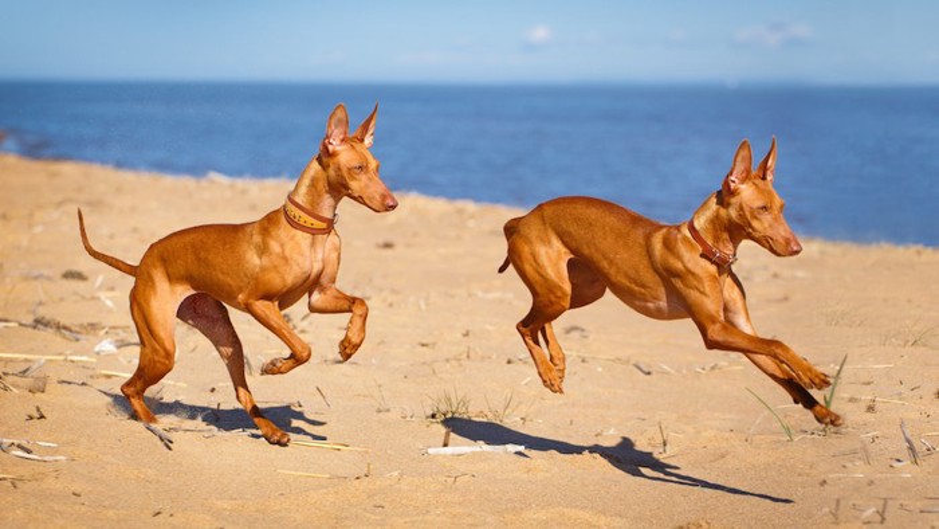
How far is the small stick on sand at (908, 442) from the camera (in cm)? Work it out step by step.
Opposite edges: (901, 420), (917, 465)
Real span: about 26.4 cm
Span in pixels = sqrt((917 - 901)^2 + (465 - 420)^2) = 48 px
Focal length: about 1080 px
Distance = focal length * real span / span in pixels = 1080 * 26.4 / 48 = 594.0 cm
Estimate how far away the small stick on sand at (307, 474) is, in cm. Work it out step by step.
Opposite edges: (276, 471), (332, 477)
Real span: about 31.6 cm
Span in pixels = sqrt((332 - 276)^2 + (477 - 471)^2) = 56 px
Distance = focal length * real span / span in pixels = 1080 * 31.6 / 56 = 609.4 cm
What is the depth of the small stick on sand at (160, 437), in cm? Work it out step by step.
Opposite edges: (144, 423), (172, 450)
Real span: about 22.3 cm
Span in pixels = sqrt((172 - 144)^2 + (450 - 423)^2) = 39 px
Distance = focal length * real span / span in pixels = 1080 * 22.3 / 39 = 617.5 cm
